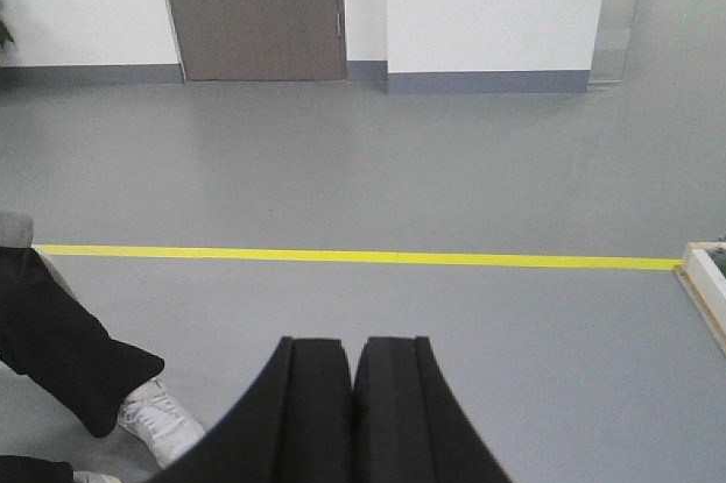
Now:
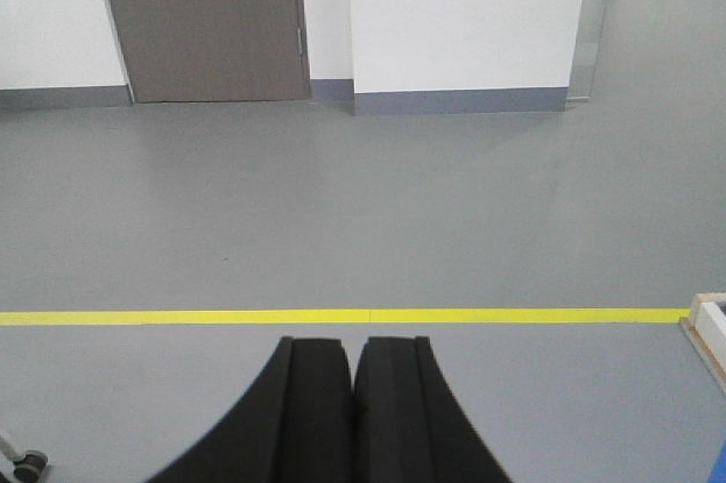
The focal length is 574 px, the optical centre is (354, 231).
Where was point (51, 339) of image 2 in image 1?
[123, 267]
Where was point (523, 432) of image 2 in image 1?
[525, 347]
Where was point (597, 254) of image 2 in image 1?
[604, 214]
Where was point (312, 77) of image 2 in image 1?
[349, 59]
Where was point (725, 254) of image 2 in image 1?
[724, 216]
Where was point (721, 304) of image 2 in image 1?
[710, 251]
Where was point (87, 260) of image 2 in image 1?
[150, 208]
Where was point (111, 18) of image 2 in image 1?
[168, 1]
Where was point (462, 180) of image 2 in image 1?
[485, 151]
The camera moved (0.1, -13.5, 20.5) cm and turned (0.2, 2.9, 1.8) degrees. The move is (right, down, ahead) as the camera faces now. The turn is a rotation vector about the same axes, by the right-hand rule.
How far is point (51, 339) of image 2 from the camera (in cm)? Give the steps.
Same point in image 1: (123, 267)
Lens distortion: small
With the camera's turn undone = (123, 267) rotated by (-0.2, -2.9, -1.8) degrees = (90, 278)
Disparity in y = 278 - 339 = -61 px
Pixels from centre = 278 - 231 = 47 px
Depth = (focal length × move down - pixels from centre × move ahead) / disparity = (574 × (-13.5) - 47 × 20.5) / (-61) = (-7749 - 963.5) / (-61) = -8712.5 / (-61) = 142.8 cm
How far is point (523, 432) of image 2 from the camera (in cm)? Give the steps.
Same point in image 1: (525, 347)
Lens distortion: small
With the camera's turn undone = (525, 347) rotated by (-0.2, -2.9, -1.8) degrees = (497, 343)
Disparity in y = 343 - 432 = -89 px
Pixels from centre = 343 - 231 = 112 px
Depth = (focal length × move down - pixels from centre × move ahead) / disparity = (574 × (-13.5) - 112 × 20.5) / (-89) = (-7749 - 2296) / (-89) = -10045 / (-89) = 112.9 cm
